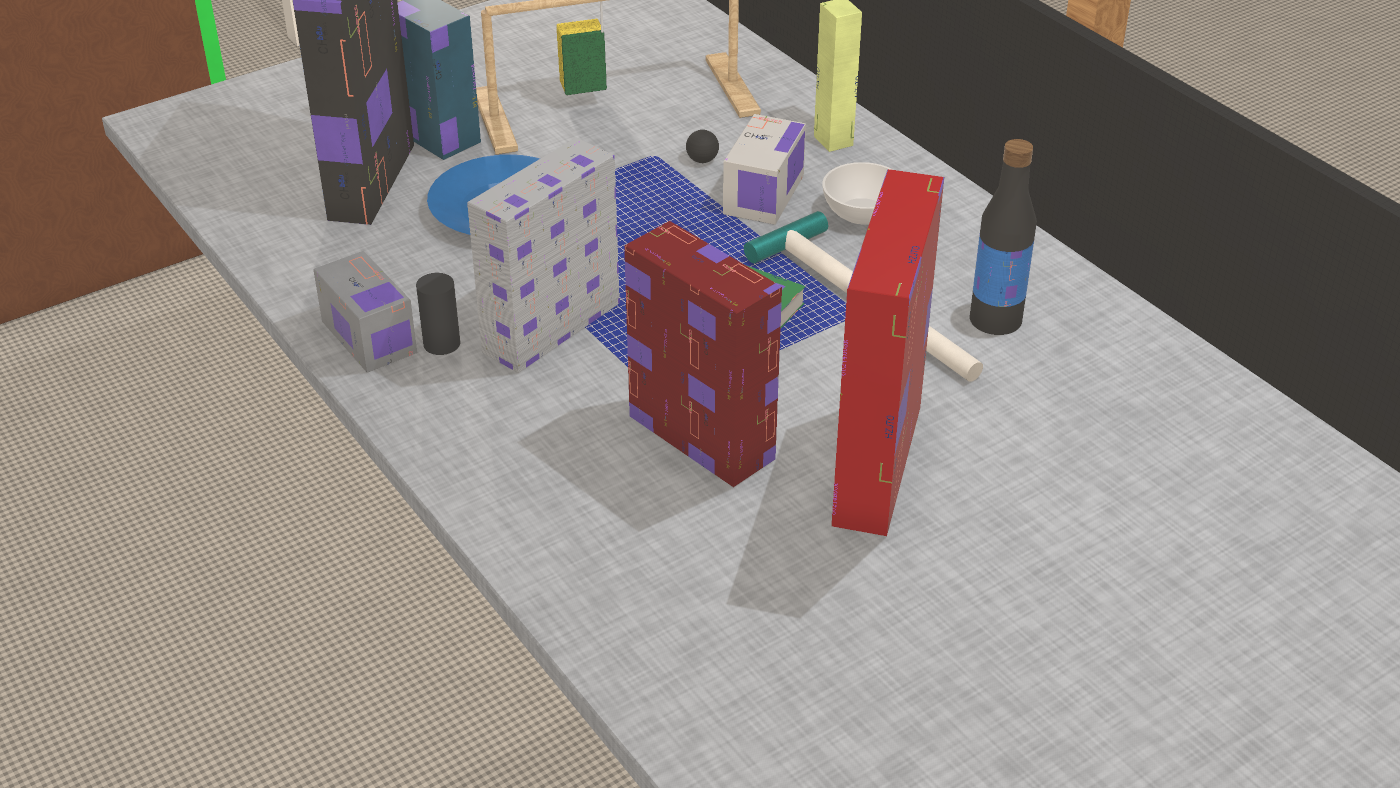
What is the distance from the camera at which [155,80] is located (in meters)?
3.323

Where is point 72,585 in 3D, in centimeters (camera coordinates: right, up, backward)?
(-101.0, -30.8, -288.4)

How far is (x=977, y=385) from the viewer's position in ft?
6.449

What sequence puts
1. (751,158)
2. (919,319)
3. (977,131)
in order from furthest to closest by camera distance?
(977,131), (751,158), (919,319)

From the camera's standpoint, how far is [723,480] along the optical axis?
1.844 meters

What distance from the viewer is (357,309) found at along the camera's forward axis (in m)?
1.945

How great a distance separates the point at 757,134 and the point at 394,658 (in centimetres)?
106.1

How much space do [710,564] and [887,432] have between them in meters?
0.219

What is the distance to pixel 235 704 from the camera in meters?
2.694

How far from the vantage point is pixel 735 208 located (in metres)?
2.208

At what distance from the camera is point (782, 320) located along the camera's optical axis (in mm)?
2042

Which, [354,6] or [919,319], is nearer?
[919,319]

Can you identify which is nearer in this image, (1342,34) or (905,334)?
(905,334)

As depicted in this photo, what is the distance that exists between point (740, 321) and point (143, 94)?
2001mm

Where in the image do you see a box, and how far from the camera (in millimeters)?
(763, 169), 2159 millimeters

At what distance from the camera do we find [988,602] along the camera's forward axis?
1.714m

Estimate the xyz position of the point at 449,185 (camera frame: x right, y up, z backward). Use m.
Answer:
(-0.314, 0.261, -2.245)

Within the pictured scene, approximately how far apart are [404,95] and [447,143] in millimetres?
81
